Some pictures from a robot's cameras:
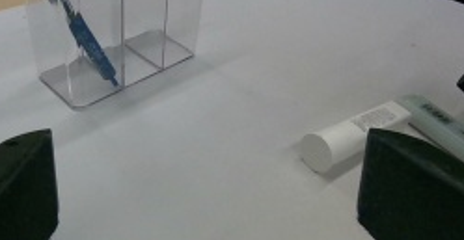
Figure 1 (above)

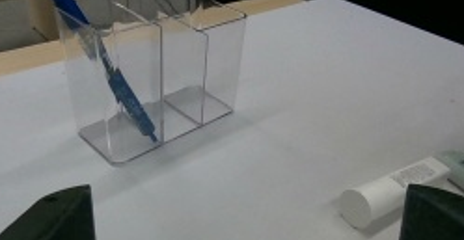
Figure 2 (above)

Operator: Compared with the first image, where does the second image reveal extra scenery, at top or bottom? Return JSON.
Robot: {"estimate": "top"}
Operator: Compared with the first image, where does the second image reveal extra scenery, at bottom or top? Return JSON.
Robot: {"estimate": "top"}
